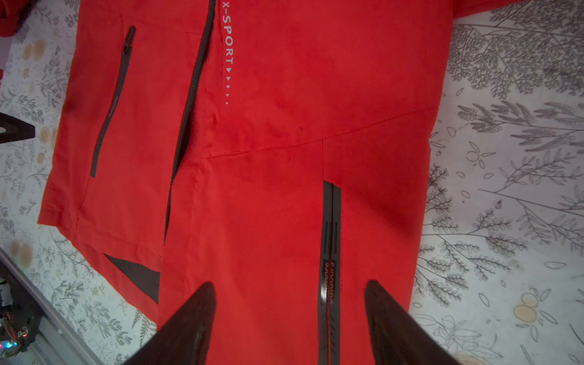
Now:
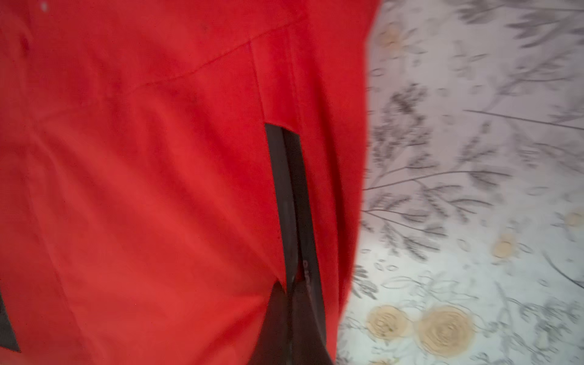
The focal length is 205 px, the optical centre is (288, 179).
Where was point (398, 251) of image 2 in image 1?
[423, 291]
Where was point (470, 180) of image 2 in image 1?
[488, 244]
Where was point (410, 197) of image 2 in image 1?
[434, 248]
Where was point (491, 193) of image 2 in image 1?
[508, 258]
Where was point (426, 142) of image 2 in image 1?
[447, 208]
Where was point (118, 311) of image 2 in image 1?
[223, 280]
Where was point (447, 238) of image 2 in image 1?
[468, 290]
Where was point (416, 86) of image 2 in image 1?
[439, 168]
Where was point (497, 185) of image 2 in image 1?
[513, 253]
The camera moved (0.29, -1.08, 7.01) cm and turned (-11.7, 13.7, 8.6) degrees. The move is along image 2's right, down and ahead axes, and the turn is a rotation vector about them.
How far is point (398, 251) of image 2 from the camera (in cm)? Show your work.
Same point in image 1: (423, 291)
Lens distortion: small, but non-square pixels can throw off triangulation
Depth: about 13.8 cm
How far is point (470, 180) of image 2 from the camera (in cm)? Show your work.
Same point in image 1: (488, 244)
Lens distortion: small
With the camera's turn undone = (488, 244) rotated by (11.7, -13.7, -8.6) degrees = (409, 172)
Disparity in x = 409 - 470 = -61 px
Pixels from centre = 409 - 288 = 121 px
Depth = (focal length * move right - pixels from centre * move ahead) / disparity = (205 * 0.29 - 121 * 7.01) / (-61) = (59.45 - 848.21) / (-61) = -788.76 / (-61) = 12.9 cm
